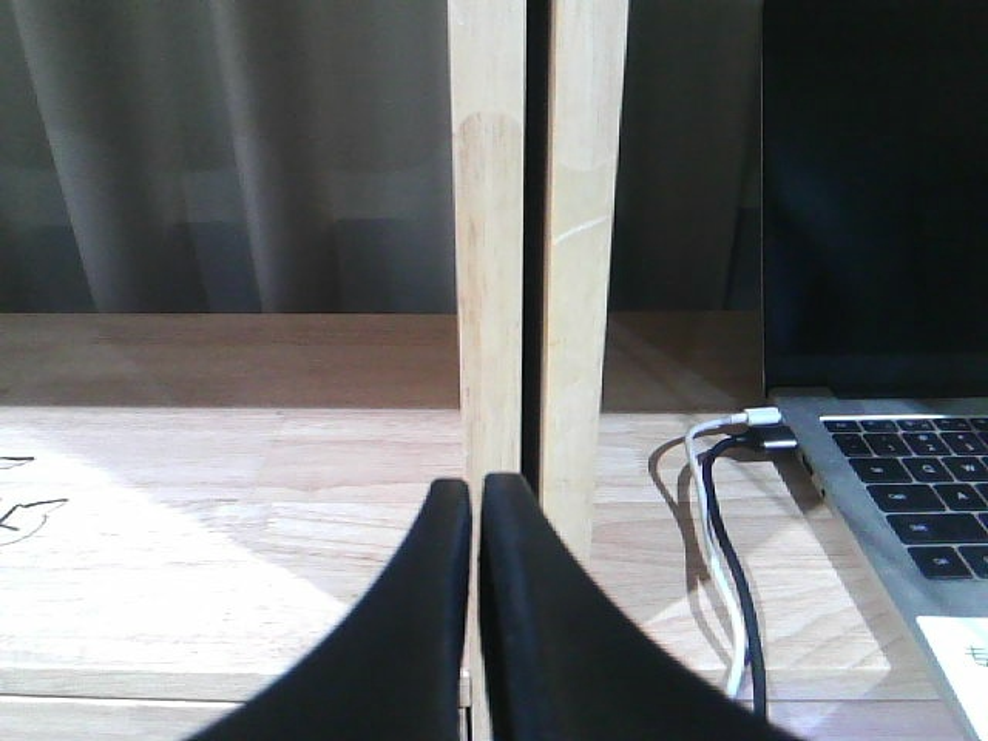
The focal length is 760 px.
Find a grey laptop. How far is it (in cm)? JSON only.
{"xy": [872, 84], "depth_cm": 40.3}
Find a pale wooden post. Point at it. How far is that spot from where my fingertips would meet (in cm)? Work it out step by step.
Where the fingertips would meet: pixel (479, 530), depth ≈ 12.0 cm
Pale wooden post: pixel (588, 27), depth ≈ 18.1 cm
Forward = object depth - fingertip depth = 18.1 - 12.0 = 6.1 cm
Right of the fingertips ≈ 2.6 cm
Down from the fingertips ≈ -10.4 cm
Straight-line distance = √(forward² + right² + down²) = √(6.1² + 2.6² + (-10.4)²) = 12.3 cm
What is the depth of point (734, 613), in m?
0.294
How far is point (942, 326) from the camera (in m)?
0.418
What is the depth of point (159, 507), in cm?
36.4
